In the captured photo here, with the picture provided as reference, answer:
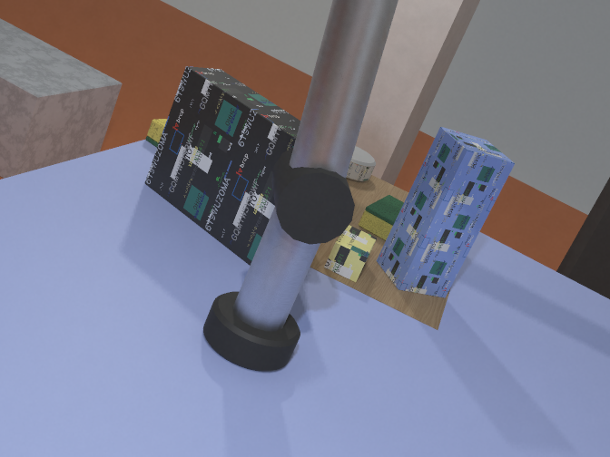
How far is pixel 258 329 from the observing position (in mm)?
833

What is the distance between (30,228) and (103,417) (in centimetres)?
28.5

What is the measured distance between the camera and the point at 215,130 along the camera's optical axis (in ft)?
3.412

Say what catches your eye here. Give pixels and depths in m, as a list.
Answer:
- box [221,157]: 1.038 m

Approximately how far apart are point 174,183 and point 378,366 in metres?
0.340

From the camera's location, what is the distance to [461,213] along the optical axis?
1.099 metres

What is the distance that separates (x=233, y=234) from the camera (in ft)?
3.401

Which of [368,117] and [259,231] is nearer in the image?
[259,231]

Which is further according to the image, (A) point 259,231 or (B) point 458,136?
(B) point 458,136

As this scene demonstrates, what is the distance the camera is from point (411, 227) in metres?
1.125

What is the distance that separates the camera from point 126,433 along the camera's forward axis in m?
0.688

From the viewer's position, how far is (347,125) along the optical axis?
759 mm

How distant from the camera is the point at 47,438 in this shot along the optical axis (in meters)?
0.650

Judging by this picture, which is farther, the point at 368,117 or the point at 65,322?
the point at 368,117

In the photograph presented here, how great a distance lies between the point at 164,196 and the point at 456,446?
46.6 cm

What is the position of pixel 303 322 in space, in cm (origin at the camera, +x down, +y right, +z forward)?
(9.9, -0.1, 95.6)

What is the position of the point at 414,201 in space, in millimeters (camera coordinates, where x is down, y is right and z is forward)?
(-33, 137, 1130)

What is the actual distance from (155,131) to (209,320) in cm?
46.4
